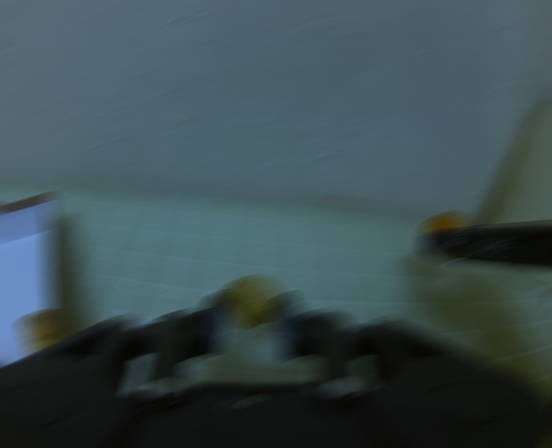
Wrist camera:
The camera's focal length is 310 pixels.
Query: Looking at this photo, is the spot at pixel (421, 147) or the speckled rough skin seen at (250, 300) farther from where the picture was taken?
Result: the spot at pixel (421, 147)
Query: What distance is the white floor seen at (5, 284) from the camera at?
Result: 19.6 centimeters
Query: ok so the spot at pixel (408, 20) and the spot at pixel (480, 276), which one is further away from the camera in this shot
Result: the spot at pixel (480, 276)
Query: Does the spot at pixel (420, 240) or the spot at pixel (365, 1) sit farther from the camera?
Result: the spot at pixel (420, 240)
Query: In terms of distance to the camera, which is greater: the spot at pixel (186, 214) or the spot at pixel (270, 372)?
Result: the spot at pixel (186, 214)
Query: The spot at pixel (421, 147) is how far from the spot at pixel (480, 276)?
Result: 17.3 centimeters
